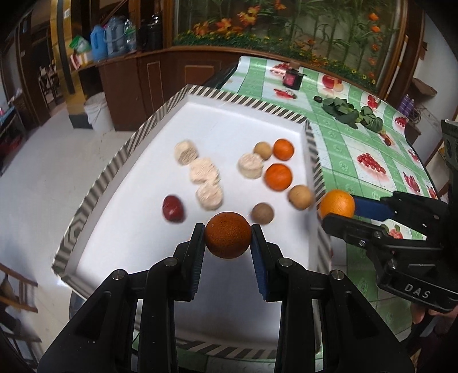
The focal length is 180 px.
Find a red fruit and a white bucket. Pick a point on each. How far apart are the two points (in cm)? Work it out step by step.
Red fruit: pixel (172, 209), depth ~ 15.5 cm
White bucket: pixel (97, 112), depth ~ 124.9 cm
Offset in the image plane ~ 140.6 cm
Depth offset = 124.9 - 15.5 = 109.4 cm
Total distance = sqrt(offset in the image plane**2 + depth offset**2) = sqrt(140.6**2 + 109.4**2) = 178.1 cm
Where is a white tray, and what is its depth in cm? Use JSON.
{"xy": [235, 115], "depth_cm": 29.7}
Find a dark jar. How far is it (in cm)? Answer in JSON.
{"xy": [292, 78], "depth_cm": 43.9}
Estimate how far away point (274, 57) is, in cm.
94.6
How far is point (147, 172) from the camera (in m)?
0.194
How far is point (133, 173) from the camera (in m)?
0.190
